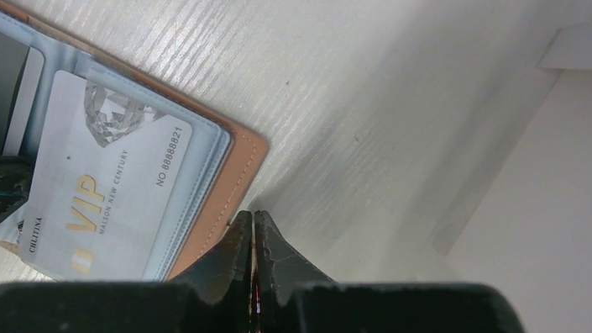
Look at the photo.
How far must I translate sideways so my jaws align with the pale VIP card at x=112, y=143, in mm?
52 mm to the left
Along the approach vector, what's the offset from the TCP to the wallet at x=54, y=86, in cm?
2.8 cm
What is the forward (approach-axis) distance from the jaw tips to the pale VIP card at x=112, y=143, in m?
0.015 m
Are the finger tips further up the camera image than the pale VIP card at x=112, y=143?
no
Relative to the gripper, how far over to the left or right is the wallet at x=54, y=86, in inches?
2.9 in to the left
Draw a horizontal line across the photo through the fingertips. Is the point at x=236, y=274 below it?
yes
